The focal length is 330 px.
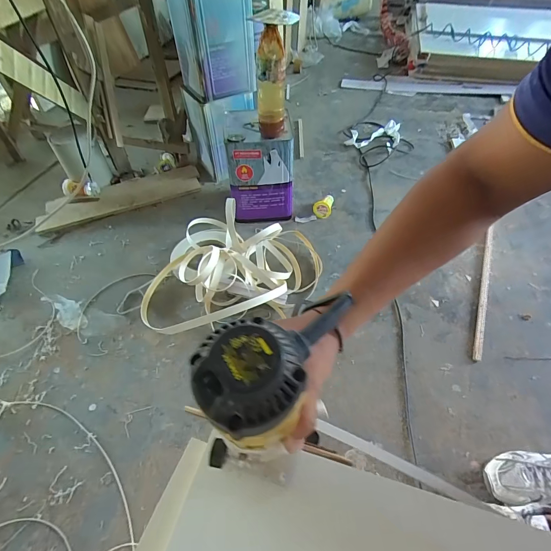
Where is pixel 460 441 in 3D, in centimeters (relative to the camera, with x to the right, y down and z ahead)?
(45.9, 41.1, 83.0)

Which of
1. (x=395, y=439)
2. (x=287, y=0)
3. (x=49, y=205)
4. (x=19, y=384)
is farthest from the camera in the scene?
(x=287, y=0)

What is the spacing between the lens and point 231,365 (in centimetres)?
20.8

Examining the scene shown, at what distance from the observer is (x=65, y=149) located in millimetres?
1358

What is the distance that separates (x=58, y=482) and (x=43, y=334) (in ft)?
1.467

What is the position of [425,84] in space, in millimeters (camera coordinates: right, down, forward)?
(990, -1266, 2212)

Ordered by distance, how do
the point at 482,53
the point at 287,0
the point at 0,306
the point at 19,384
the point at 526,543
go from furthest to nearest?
1. the point at 482,53
2. the point at 287,0
3. the point at 0,306
4. the point at 19,384
5. the point at 526,543

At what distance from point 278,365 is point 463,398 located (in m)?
0.897

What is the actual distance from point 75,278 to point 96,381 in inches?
16.71

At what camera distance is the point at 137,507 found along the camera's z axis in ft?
2.465

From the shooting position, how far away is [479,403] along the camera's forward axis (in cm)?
88.7

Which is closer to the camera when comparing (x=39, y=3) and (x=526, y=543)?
(x=526, y=543)

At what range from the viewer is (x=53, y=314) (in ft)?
3.571

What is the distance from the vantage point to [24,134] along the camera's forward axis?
1777 millimetres

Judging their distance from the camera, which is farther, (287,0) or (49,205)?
(287,0)

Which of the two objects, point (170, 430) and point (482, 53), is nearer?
point (170, 430)

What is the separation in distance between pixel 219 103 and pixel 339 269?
0.781 metres

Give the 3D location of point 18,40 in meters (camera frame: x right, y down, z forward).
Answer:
(-0.989, -0.902, 1.285)

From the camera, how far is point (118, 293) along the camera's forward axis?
1.149 meters

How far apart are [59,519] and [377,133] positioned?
1923 mm

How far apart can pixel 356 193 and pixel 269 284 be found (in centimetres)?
71.4

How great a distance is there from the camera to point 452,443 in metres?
0.828

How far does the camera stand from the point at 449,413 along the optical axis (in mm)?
874
